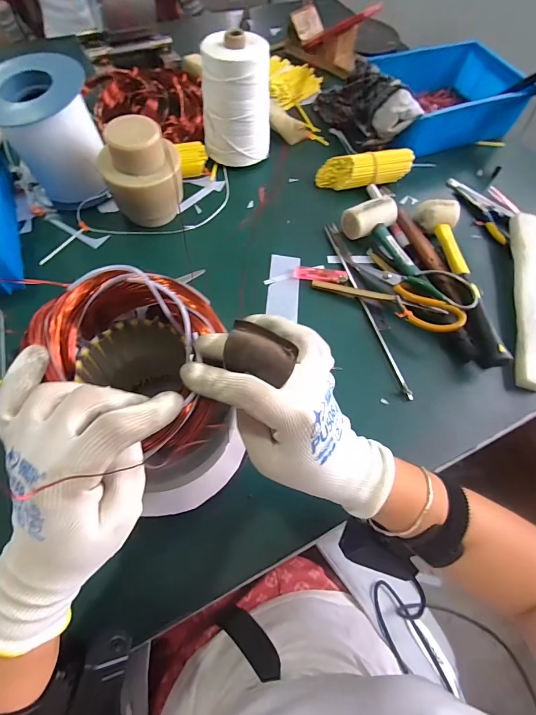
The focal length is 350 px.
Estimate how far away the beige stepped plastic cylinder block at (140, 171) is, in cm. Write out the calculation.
Edge pixels: (142, 115), (142, 227)
Physical span: about 16.2 cm
Apparent span = 227 - 115 = 112 px
Depth = focal length * physical span / apparent span = 350 * 16.2 / 112 = 50.6 cm
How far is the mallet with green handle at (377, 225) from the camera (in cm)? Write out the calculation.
Edge pixels: (377, 192), (434, 296)
Physical span: about 17.4 cm
Apparent span = sqrt((434 - 377)^2 + (296 - 192)^2) = 119 px
Depth = focal length * physical span / apparent span = 350 * 17.4 / 119 = 51.2 cm
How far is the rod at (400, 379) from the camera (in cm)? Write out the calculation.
Edge pixels: (327, 224), (411, 401)
Physical span: about 28.2 cm
Apparent span = sqrt((411 - 327)^2 + (401 - 224)^2) = 196 px
Depth = focal length * physical span / apparent span = 350 * 28.2 / 196 = 50.4 cm
